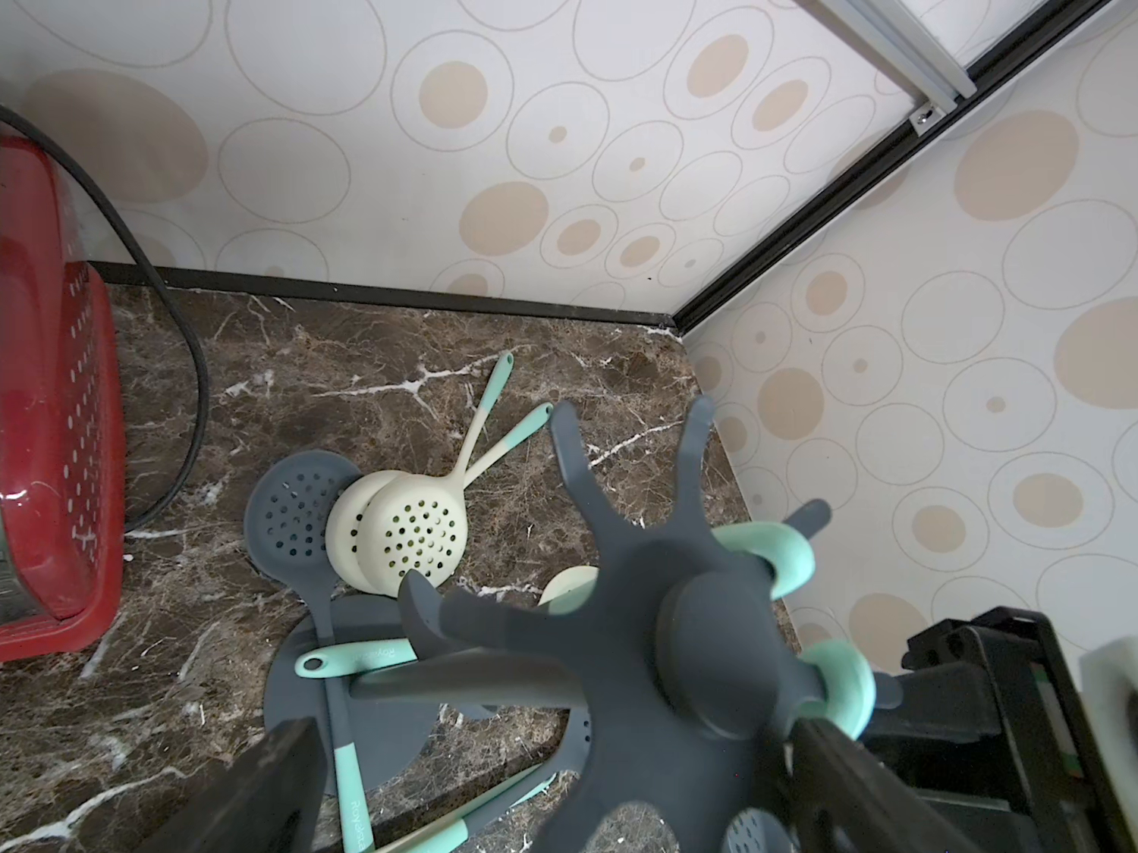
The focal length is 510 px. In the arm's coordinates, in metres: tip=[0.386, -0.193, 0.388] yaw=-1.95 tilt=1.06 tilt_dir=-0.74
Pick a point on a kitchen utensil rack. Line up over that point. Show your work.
Kitchen utensil rack: pixel (697, 653)
Where the gripper would land: (284, 740)
Error right in the picture ≈ 0.020 m
Error up in the picture ≈ 0.014 m
Picture right, in the arm's axes = (cos(yaw), sin(yaw)) = (cos(-1.95), sin(-1.95)) = (-0.370, -0.929)
Picture up, in the arm's axes = (-sin(yaw), cos(yaw)) = (0.929, -0.370)
Move = error right × picture right + error up × picture up = 0.020 × (-0.370, -0.929) + 0.014 × (0.929, -0.370) = (0.006, -0.024) m
New position = tip + move = (0.386, -0.193) + (0.006, -0.024) = (0.392, -0.217) m
Length of the move = √(0.006² + (-0.024)²) = 0.025 m
Lined up already (within 0.02 m)? 0.025 ≥ 0.02, so no
